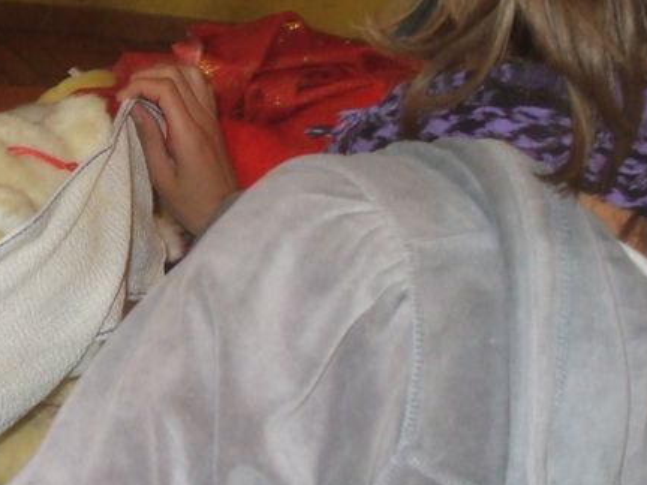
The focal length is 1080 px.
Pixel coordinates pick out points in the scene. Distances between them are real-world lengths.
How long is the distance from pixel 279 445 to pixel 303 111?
85 cm

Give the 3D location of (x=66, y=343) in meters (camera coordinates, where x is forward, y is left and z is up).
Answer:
(0.90, 0.22, -0.09)

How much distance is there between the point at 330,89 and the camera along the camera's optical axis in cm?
135

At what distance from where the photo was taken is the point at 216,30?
4.54ft

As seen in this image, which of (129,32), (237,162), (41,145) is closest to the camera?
(41,145)

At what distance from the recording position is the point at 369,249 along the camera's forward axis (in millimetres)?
546

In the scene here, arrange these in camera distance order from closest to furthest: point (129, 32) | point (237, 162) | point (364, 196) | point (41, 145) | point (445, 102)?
point (364, 196) < point (445, 102) < point (41, 145) < point (237, 162) < point (129, 32)

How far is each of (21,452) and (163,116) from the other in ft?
1.23

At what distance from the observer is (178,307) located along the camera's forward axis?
0.55m

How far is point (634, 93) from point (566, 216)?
105 mm

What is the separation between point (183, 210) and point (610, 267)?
58cm

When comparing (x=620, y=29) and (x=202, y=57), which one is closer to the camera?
(x=620, y=29)

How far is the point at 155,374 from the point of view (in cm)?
54

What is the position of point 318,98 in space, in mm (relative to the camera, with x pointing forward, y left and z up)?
(1351, 8, 181)

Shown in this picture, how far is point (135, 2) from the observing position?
10.1 feet

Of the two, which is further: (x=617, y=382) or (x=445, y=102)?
(x=445, y=102)

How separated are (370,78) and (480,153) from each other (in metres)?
0.78

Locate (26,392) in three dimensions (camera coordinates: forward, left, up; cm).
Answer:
(88, 25, -12)

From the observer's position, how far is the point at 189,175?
1.11 meters

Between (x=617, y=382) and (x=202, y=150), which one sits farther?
(x=202, y=150)

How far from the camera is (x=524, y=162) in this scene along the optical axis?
0.63 metres

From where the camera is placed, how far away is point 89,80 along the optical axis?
4.10ft

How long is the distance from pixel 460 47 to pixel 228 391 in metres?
0.30
